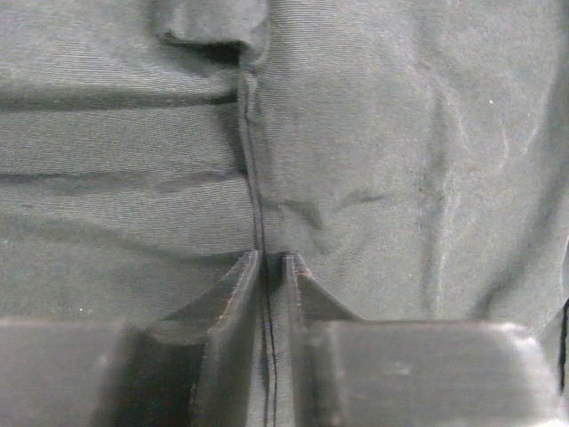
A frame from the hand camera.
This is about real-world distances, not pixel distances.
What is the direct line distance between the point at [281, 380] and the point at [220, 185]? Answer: 9.6 cm
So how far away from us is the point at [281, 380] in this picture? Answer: 16.4 cm
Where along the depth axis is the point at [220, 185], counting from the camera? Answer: 13.9 cm
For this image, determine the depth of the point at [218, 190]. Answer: 13.8 cm
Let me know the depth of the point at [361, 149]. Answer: 15.3 cm
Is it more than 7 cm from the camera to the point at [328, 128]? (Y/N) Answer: Y
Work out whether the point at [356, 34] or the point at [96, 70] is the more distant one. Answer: the point at [356, 34]
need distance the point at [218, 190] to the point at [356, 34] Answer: 8.4 cm
